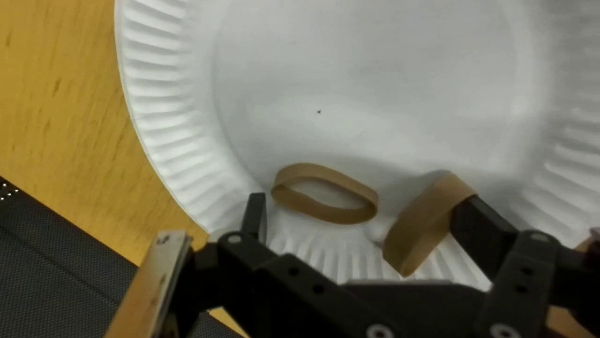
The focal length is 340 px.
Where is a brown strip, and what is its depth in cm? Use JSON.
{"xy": [296, 172], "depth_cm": 17.8}
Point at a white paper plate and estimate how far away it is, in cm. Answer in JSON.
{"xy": [386, 89], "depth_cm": 15.1}
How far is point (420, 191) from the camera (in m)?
0.17
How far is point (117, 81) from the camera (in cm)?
19.0
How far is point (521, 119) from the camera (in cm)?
14.0
